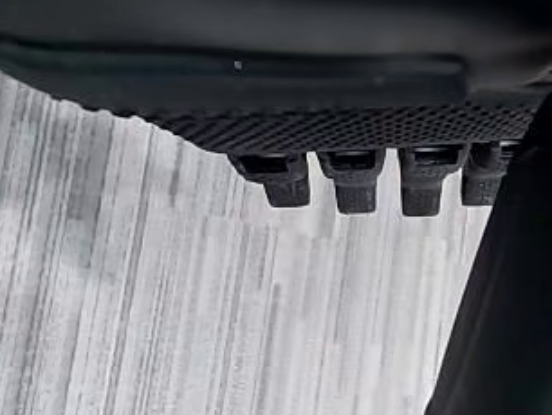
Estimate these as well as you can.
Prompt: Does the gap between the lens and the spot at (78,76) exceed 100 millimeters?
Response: no

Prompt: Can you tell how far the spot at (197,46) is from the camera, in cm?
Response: I'd estimate 6.0 centimeters.

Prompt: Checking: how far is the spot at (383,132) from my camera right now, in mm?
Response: Roughly 91 millimeters.

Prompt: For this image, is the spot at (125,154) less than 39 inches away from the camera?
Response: yes

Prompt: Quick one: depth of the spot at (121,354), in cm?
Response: I'd say 75.6 centimeters.

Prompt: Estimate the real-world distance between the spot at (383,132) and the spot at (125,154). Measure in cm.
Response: That's roughly 66.1 centimeters.

